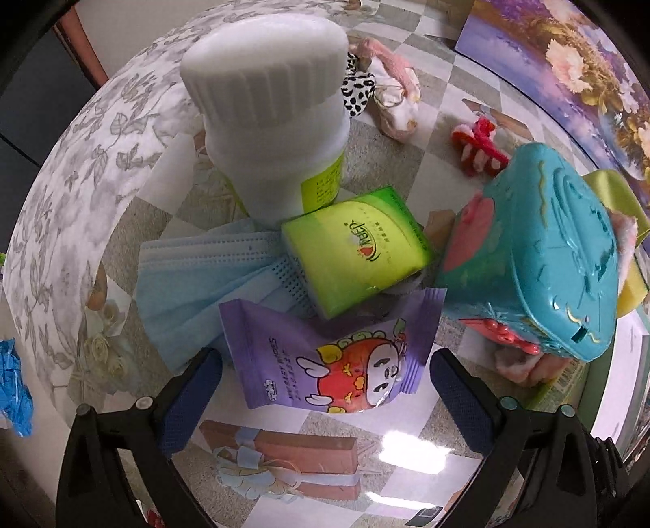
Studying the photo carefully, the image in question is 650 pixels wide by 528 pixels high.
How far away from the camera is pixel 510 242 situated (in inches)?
2.44

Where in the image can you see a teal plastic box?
(549, 252)

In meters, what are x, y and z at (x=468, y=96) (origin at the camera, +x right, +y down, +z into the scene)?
(0.146, -0.186, 0.170)

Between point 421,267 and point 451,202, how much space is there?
0.222 ft

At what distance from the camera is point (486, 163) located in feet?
0.47

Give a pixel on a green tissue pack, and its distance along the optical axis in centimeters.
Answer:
[358,260], 10.7 centimeters

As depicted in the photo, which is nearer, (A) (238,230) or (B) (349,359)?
(B) (349,359)

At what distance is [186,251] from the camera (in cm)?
11.0

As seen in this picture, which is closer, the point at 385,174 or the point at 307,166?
the point at 307,166

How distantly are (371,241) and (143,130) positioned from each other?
22.8 cm

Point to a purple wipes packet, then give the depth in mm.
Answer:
(325, 366), 88 mm

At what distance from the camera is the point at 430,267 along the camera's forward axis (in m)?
0.14

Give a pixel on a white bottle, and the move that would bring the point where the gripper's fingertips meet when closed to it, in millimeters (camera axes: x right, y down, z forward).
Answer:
(268, 122), offset (-15, -77, -74)

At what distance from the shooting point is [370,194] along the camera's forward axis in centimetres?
11.8

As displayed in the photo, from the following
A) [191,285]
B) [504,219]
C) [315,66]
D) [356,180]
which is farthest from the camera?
[356,180]

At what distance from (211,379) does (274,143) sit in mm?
99

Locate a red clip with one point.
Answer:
(479,150)

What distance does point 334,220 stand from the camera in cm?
10.9

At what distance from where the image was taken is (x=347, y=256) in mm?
106

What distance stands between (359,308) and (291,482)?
4.52 inches

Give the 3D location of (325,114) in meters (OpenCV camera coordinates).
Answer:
(0.000, -0.049, 0.063)

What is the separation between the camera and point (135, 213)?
0.456 feet
